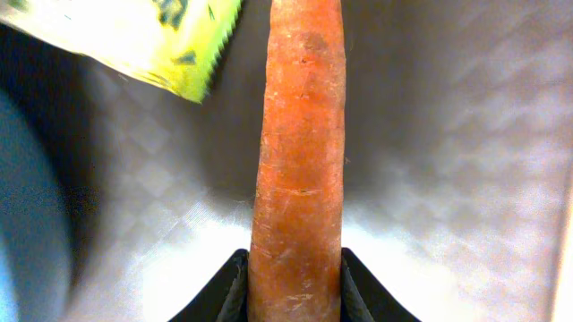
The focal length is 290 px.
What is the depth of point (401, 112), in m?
0.11
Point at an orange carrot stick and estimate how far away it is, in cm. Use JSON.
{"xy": [300, 134], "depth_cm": 8.0}
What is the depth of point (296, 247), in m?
0.08
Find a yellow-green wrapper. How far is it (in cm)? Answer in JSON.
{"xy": [153, 36], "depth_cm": 9.8}
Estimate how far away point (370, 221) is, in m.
0.12
